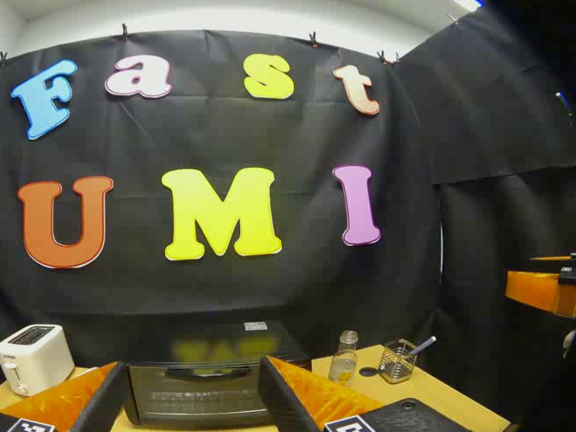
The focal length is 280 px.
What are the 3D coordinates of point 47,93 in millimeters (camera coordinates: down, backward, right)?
(-519, -591, -734)

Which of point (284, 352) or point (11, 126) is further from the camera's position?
point (11, 126)

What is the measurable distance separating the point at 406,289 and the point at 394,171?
0.481m

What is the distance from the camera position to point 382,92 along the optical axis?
1080mm

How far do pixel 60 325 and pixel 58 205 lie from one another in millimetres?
400

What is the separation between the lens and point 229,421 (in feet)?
1.184

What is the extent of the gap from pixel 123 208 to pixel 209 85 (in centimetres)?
54.0

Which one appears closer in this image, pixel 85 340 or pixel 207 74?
pixel 85 340

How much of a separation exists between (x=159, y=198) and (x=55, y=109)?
0.516 m

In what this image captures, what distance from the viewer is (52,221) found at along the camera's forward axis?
56.8cm

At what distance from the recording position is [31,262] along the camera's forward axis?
516 millimetres

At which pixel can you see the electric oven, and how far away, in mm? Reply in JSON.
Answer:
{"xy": [210, 380], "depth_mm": 344}

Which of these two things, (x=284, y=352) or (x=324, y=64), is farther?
(x=324, y=64)

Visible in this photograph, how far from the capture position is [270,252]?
0.794 metres

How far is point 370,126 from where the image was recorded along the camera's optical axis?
39.50 inches

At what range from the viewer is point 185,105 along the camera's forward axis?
77.9cm

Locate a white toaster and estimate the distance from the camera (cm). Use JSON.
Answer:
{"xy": [33, 358], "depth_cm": 30.7}

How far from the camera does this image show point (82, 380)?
0.265 feet

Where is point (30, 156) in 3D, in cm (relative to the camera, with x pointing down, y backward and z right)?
(-24.3, -55.6, -73.7)
